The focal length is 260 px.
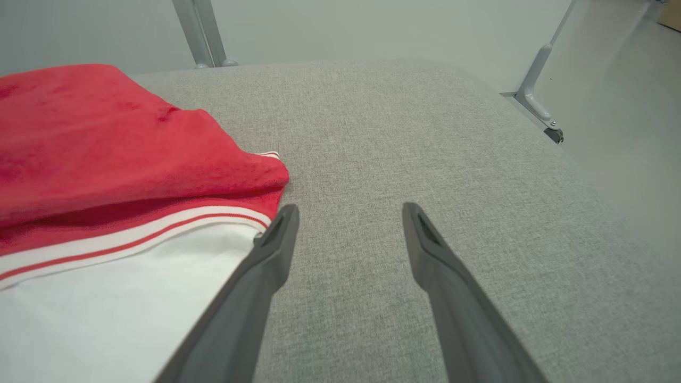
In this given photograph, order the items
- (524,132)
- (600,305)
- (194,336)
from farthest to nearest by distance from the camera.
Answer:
1. (524,132)
2. (600,305)
3. (194,336)

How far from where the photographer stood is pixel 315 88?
29.6cm

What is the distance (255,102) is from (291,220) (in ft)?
0.68

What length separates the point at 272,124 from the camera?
0.24 m

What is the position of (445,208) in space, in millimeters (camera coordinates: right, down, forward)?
(77, 13, 194)

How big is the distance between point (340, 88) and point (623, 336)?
305mm

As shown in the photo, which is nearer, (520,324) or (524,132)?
(520,324)

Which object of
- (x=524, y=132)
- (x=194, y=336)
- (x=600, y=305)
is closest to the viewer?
(x=194, y=336)

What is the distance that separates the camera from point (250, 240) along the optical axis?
149 mm

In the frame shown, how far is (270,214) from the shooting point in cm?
17.0

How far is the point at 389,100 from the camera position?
28.7cm

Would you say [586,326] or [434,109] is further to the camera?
[434,109]

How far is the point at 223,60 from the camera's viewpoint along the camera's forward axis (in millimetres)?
608

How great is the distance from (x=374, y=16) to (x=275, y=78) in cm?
44.6

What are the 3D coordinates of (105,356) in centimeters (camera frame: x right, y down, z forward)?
(-11.4, 8.0, 12.0)

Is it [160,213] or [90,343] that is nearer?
[90,343]

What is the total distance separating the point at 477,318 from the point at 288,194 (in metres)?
0.15

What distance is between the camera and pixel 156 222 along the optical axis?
155mm

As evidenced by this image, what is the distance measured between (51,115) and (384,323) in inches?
10.52

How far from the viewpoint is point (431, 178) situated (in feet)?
0.70

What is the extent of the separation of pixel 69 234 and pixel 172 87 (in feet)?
0.67

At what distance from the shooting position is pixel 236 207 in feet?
0.53

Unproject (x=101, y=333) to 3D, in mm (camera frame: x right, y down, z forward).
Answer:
(-119, 71, 124)
